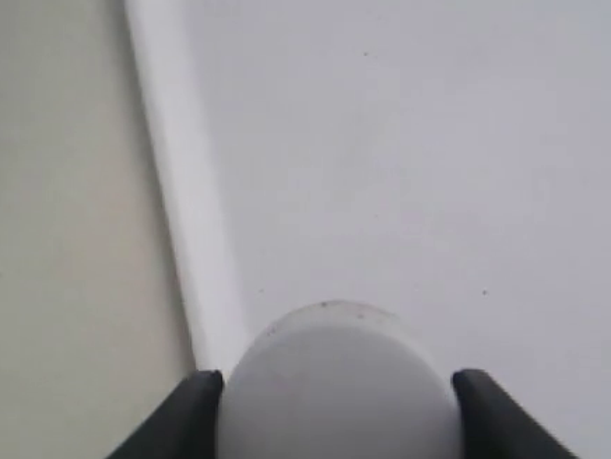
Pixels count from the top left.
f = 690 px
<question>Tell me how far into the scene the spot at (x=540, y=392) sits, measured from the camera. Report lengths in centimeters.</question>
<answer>24.4 centimeters</answer>
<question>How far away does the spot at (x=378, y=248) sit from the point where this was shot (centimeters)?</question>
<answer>25.6 centimeters</answer>
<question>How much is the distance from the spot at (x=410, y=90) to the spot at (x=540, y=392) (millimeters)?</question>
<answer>120 millimeters</answer>
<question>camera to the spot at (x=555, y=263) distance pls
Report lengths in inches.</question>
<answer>9.7 inches</answer>
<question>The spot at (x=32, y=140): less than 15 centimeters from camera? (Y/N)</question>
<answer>N</answer>
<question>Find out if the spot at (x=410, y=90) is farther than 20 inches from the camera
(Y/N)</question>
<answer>N</answer>
